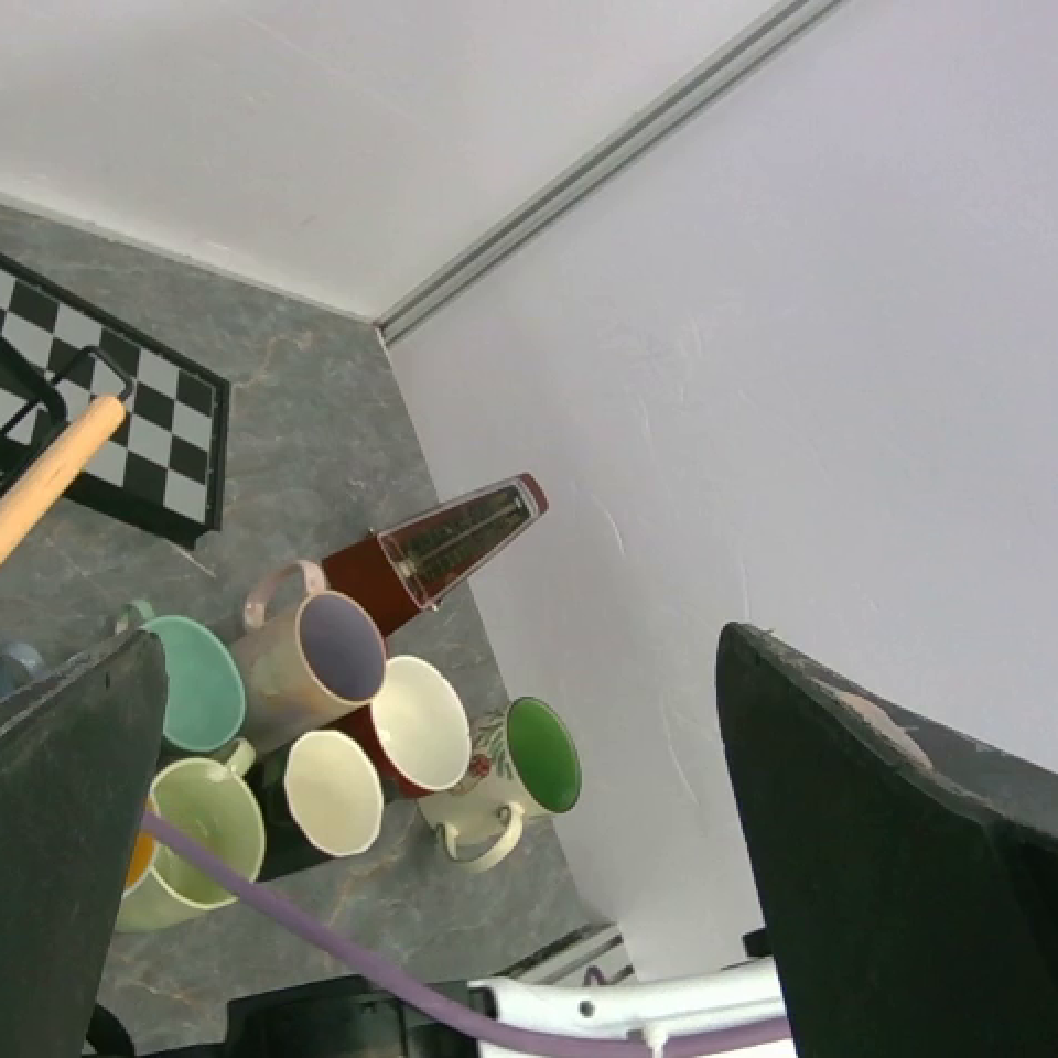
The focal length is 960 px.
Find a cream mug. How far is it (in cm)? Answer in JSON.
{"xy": [333, 682], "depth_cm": 69.9}
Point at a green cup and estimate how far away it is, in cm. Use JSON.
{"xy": [203, 717], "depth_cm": 65.7}
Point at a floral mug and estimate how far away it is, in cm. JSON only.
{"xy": [521, 783], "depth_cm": 77.0}
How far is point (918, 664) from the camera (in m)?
0.809
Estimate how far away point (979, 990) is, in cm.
7.6
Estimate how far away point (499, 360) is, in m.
1.090
